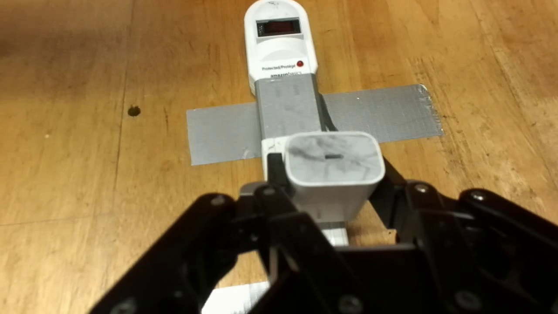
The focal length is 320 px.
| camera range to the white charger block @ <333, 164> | 140 millimeters |
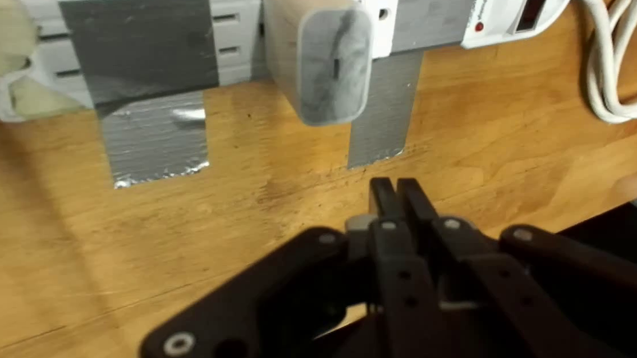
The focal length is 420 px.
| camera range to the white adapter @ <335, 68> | 143 millimeters |
